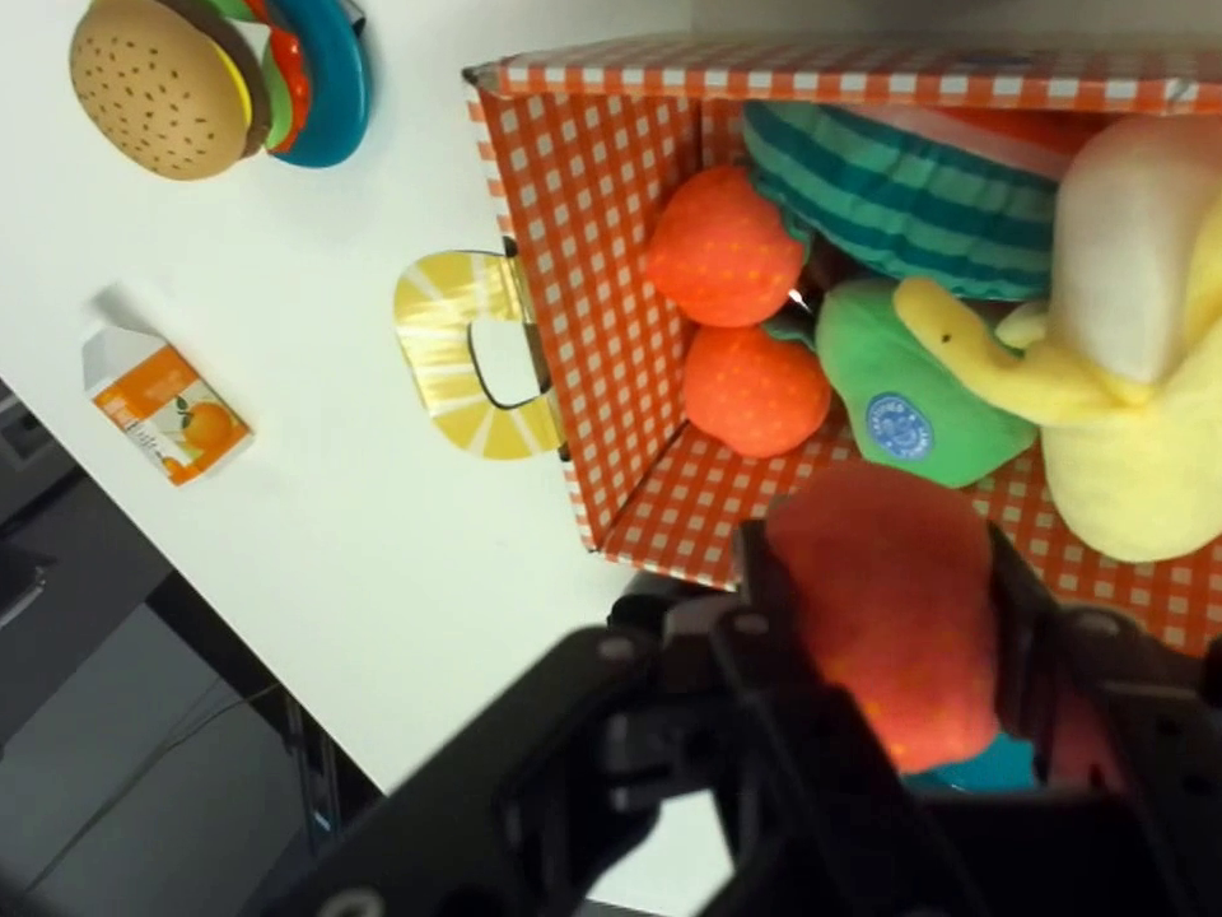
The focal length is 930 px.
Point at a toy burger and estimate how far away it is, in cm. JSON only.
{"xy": [162, 88], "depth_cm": 33.3}
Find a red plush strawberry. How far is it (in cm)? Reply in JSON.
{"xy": [891, 624], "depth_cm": 15.1}
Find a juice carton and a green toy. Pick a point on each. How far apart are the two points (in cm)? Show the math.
Juice carton: at (172, 406), depth ≈ 54.4 cm
Green toy: at (918, 376), depth ≈ 28.4 cm
Gap in the image plane ≈ 37.1 cm
Depth gap = 54.4 - 28.4 = 26.0 cm
Distance = sqrt(gap in the image plane^2 + depth gap^2) = sqrt(37.1^2 + 26.0^2) = 45.3 cm
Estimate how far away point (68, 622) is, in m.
2.09
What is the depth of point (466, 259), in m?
0.28
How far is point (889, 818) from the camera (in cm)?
8.2
